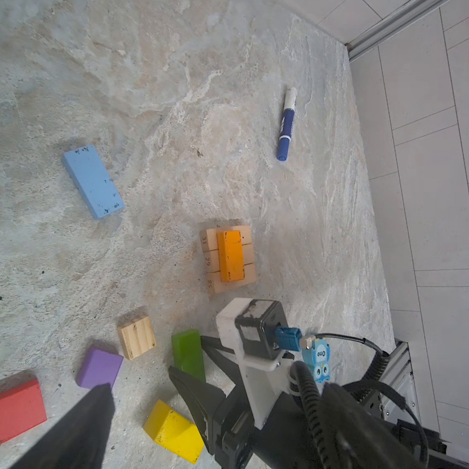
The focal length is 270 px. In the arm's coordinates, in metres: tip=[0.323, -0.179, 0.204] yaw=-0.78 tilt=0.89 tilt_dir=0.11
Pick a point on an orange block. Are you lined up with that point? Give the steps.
Orange block: at (231, 255)
Going straight down, the gripper lands at: (78, 337)
Offset right in the image ~ 0.155 m
Offset up in the image ~ 0.079 m
Image right, in the arm's axes = (cos(yaw), sin(yaw)) = (cos(-0.78), sin(-0.78)) = (0.711, -0.703)
Image up, in the arm's axes = (-sin(yaw), cos(yaw)) = (0.703, 0.711)
Move = offset right * image right + offset up * image up = 0.155 * (0.711, -0.703) + 0.079 * (0.703, 0.711) = (0.166, -0.053) m
Target = tip + move = (0.323, -0.179) + (0.166, -0.053) = (0.489, -0.232) m
Distance to move = sqrt(0.166**2 + (-0.053)**2) = 0.174 m
Lined up (within 0.02 m)? 0.174 >= 0.02, so no
